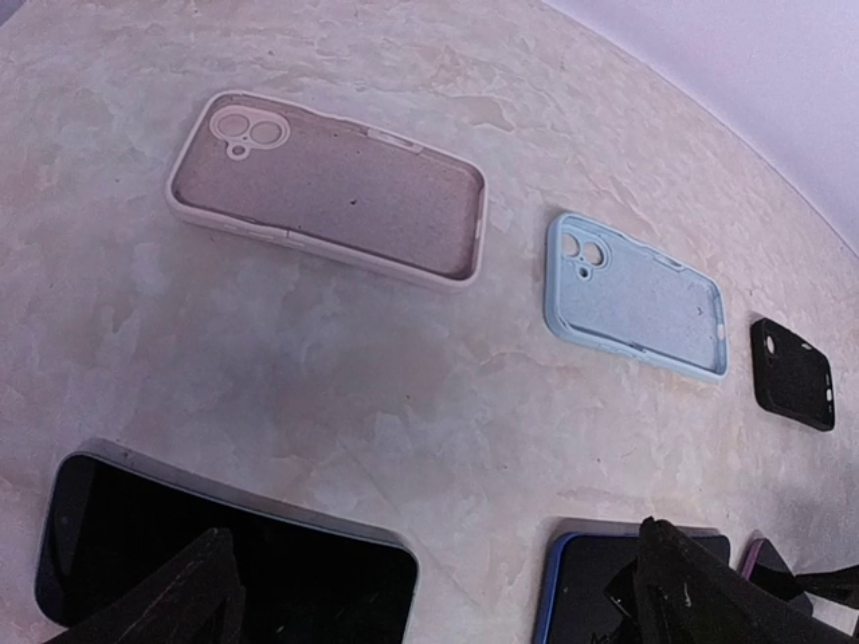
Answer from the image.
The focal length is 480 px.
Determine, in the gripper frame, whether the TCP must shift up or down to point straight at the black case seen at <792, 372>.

Down.

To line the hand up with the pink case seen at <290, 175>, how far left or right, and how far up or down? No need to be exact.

7 centimetres left, 6 centimetres up.

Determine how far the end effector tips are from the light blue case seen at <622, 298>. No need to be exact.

21 centimetres.

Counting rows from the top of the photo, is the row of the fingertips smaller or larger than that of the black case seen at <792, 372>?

Larger.

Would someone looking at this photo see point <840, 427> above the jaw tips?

Yes.

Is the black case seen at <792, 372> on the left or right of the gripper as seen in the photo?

Right.

